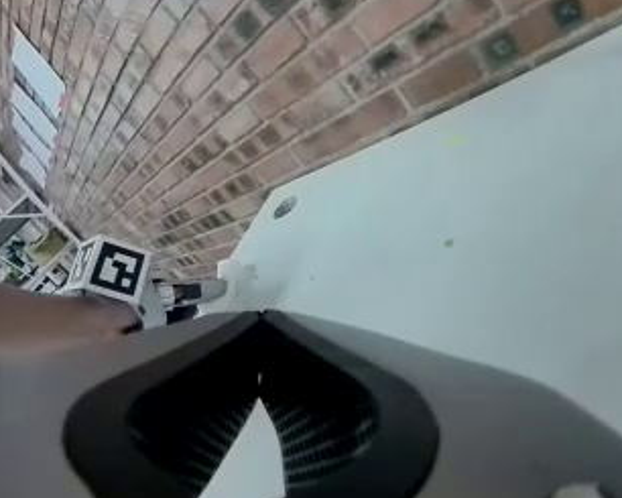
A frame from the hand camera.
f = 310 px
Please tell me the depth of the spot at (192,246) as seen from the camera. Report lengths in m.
1.087

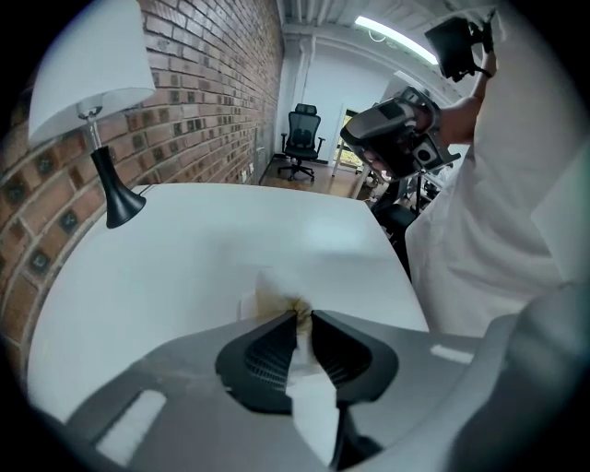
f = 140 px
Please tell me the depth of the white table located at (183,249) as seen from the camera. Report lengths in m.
0.144

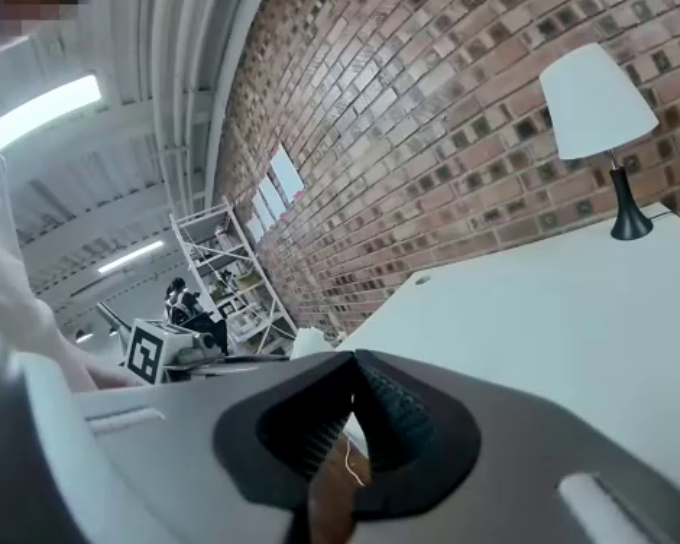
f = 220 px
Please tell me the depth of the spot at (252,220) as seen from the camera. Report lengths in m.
1.911

